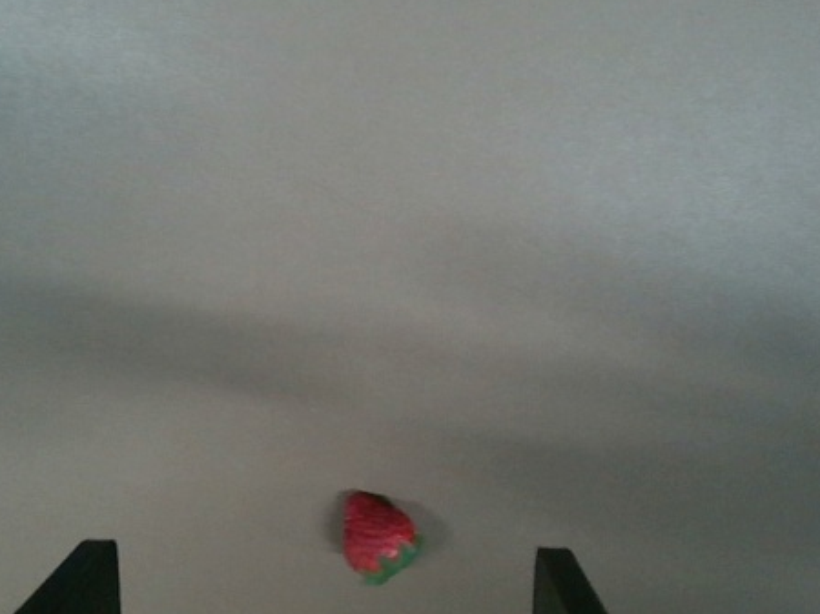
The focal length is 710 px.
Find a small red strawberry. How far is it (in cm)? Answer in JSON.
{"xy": [379, 540], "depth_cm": 29.0}
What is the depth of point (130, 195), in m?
0.275
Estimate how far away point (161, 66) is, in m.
0.264
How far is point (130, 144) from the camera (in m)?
0.270
